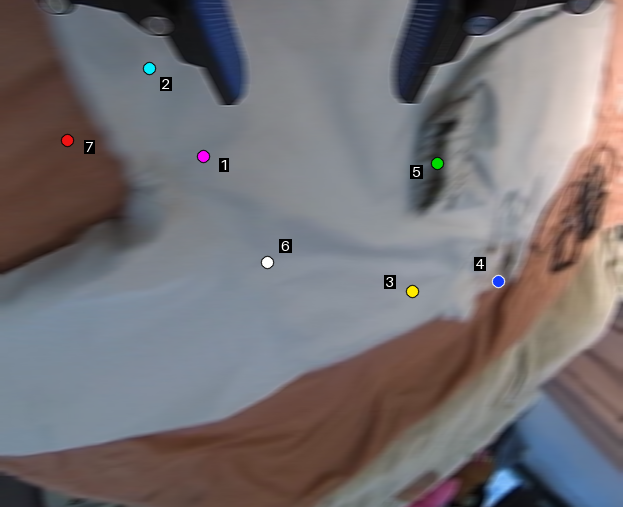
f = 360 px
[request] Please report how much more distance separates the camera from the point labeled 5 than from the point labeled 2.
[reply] Approximately 5.9 inches
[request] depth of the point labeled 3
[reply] Approximately 16.6 inches
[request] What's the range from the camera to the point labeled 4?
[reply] Approximately 22.7 inches
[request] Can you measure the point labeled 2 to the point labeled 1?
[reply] Approximately 2.2 inches
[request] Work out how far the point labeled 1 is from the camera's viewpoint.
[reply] Approximately 7.0 inches
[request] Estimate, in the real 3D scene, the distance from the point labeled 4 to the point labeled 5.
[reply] Approximately 15.3 inches
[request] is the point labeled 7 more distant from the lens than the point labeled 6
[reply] Nope
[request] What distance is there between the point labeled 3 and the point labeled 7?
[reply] Approximately 15.0 inches
